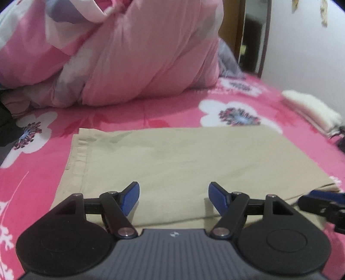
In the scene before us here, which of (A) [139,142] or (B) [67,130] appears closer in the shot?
(A) [139,142]

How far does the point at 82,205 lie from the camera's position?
7.7 centimetres

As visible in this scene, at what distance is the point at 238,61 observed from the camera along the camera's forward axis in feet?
7.807

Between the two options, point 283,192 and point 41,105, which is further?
point 41,105

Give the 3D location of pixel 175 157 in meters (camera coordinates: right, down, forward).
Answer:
(0.004, 0.016, 0.234)

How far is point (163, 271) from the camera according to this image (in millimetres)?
40

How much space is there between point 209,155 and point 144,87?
25.6cm

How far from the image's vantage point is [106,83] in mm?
320

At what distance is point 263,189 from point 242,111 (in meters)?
0.327

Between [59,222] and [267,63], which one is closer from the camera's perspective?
[59,222]

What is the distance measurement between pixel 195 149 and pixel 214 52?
42.8 centimetres

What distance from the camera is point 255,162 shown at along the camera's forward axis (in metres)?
0.236

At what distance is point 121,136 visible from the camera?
239 mm

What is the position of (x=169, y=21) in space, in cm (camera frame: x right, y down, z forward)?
(-0.8, -25.6, 25.3)

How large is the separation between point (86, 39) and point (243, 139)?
0.396 meters

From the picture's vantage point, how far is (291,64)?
4.020ft

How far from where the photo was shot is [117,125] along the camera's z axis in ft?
1.132

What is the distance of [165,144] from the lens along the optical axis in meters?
0.253

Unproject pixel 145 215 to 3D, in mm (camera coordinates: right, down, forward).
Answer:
(-29, 70, 153)

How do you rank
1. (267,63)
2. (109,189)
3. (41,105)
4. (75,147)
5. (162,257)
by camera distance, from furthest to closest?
(267,63), (41,105), (75,147), (109,189), (162,257)

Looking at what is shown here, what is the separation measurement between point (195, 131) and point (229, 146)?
0.069m

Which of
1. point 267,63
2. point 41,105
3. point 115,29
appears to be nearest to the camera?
point 115,29

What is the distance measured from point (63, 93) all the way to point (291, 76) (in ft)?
6.392
